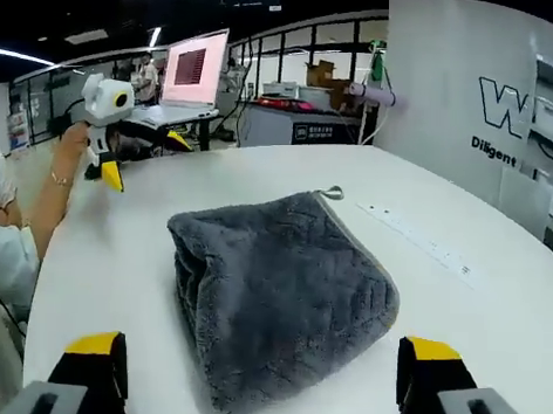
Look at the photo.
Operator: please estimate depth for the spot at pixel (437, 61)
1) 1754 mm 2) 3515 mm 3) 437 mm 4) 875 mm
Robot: 1
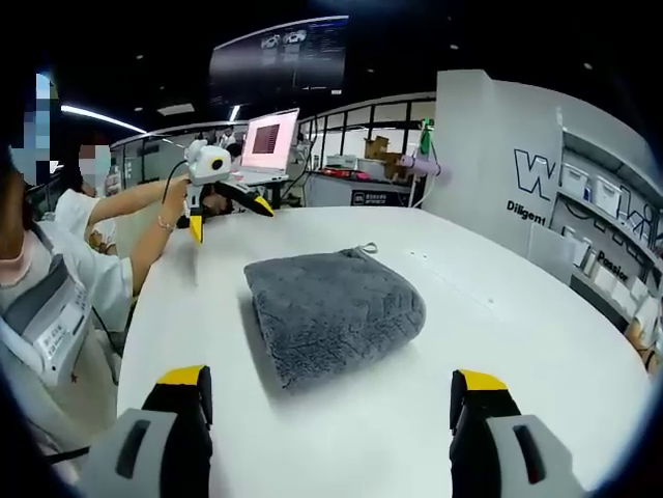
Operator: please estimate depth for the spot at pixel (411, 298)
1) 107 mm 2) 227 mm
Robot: 2
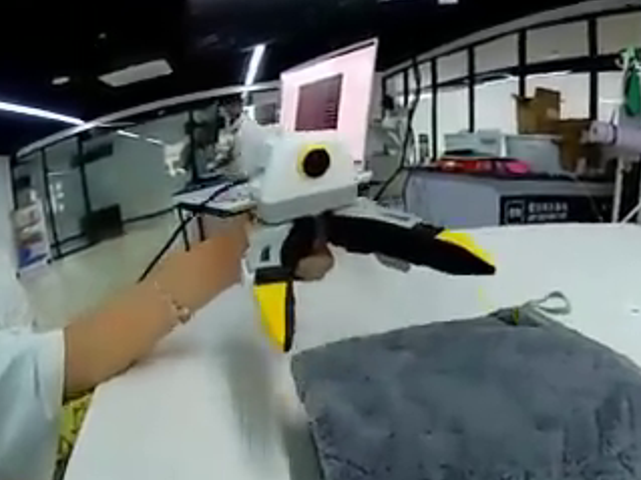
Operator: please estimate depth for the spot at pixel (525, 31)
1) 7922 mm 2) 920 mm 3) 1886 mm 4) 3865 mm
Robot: 4
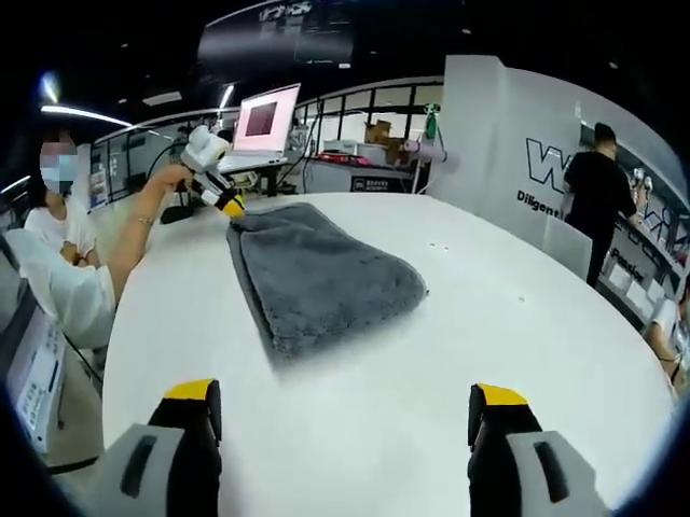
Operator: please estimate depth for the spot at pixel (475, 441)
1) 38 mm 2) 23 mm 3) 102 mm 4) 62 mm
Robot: 4
